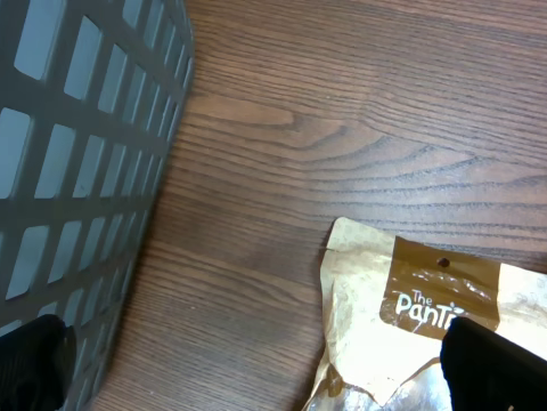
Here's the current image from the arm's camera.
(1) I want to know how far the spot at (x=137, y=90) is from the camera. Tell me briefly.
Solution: The distance from the camera to the spot at (x=137, y=90) is 18.8 cm.
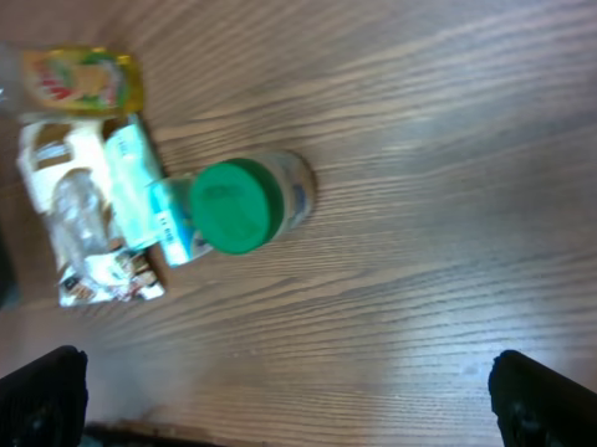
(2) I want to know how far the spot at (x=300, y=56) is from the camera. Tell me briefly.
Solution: The distance from the camera to the spot at (x=300, y=56) is 31.3 cm.
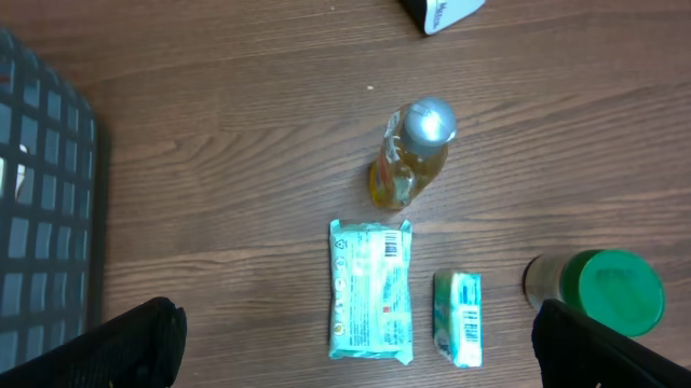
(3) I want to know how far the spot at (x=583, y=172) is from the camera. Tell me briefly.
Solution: The distance from the camera to the spot at (x=583, y=172) is 37.0 cm.
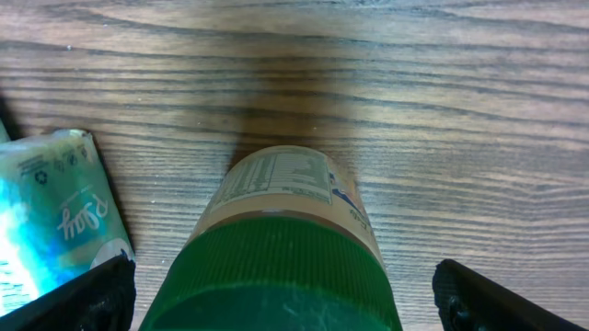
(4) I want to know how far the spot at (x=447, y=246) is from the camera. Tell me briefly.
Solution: The distance from the camera to the spot at (x=447, y=246) is 15.1 cm.
